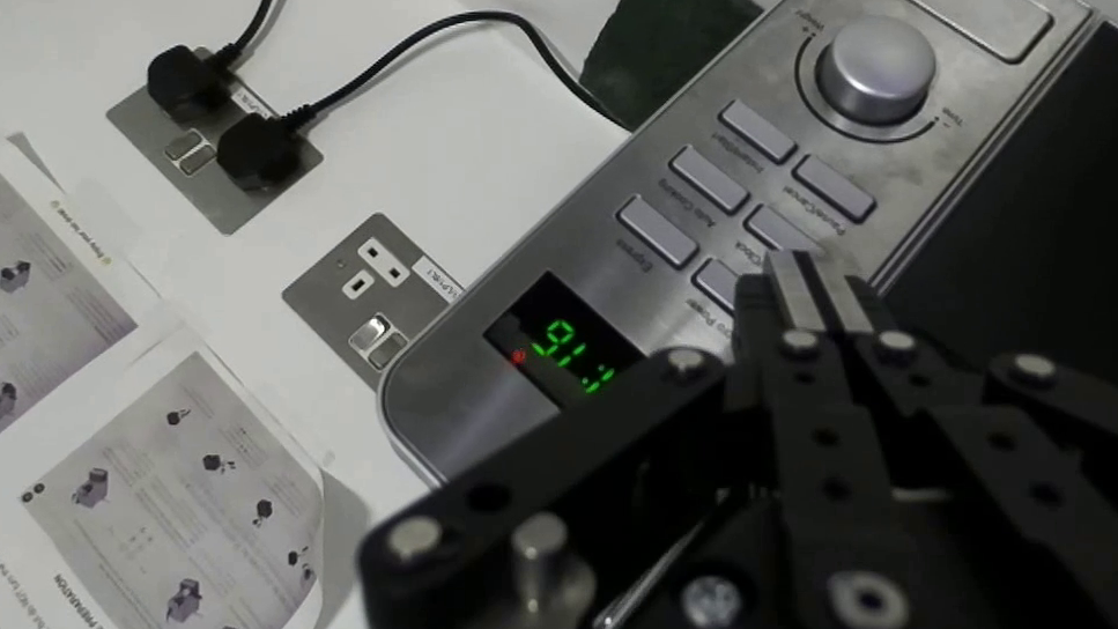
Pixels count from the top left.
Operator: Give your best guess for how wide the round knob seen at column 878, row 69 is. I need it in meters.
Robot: I'd say 0.031 meters.
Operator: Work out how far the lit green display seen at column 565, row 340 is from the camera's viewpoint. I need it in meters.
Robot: Depth: 0.199 meters.
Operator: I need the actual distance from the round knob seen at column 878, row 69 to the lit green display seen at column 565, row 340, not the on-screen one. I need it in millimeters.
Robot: The distance is about 116 millimeters.
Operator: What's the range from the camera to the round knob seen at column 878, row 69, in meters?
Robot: It's about 0.225 meters away.
